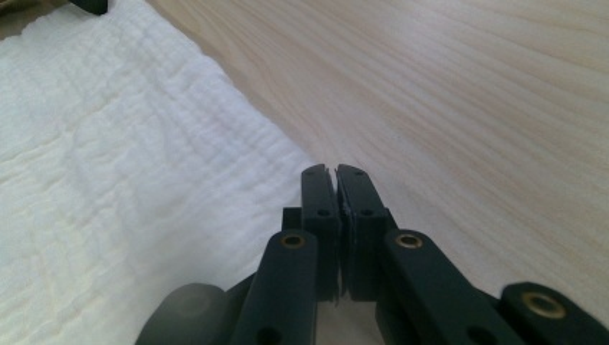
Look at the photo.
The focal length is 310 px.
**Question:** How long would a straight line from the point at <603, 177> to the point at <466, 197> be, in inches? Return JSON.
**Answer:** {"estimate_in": 1.7}

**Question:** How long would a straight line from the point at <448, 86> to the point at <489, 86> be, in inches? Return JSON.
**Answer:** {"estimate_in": 0.6}

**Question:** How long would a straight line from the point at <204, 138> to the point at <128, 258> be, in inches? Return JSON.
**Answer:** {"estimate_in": 2.2}

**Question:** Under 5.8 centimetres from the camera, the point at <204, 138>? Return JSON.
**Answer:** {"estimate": false}

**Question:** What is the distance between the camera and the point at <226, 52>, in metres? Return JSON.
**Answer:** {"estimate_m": 0.178}

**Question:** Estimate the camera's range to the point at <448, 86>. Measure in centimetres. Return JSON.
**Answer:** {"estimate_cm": 13.4}

